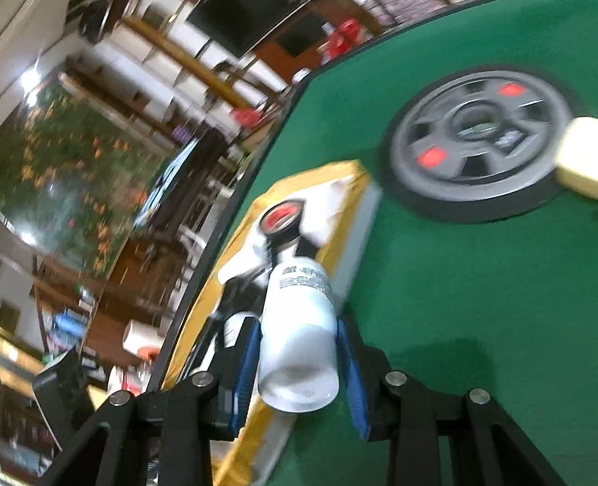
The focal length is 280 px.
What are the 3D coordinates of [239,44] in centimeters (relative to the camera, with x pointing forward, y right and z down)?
(198.5, -52.1, -173.0)

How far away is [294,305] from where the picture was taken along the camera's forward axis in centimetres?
10.8

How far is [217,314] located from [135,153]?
3.233 metres

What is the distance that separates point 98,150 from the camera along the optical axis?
2433 mm

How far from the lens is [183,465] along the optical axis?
41mm

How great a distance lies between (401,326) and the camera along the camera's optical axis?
0.179 metres

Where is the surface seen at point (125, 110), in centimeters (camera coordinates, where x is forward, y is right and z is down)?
(264.7, -207.8, -159.6)

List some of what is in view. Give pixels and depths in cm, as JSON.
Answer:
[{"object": "white bottle", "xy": [299, 331], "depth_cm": 9.9}]

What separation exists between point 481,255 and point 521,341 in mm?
66

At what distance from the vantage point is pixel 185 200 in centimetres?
166.3

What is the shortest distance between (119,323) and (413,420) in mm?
2826

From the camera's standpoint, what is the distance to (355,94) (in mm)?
428

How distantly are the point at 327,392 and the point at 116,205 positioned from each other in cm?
319.2

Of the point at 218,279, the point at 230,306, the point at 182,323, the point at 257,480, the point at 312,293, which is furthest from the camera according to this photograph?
the point at 182,323

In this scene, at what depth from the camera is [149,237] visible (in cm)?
161.4

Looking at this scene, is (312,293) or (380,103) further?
(380,103)

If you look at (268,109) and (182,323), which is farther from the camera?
(268,109)

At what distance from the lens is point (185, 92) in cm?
263.9
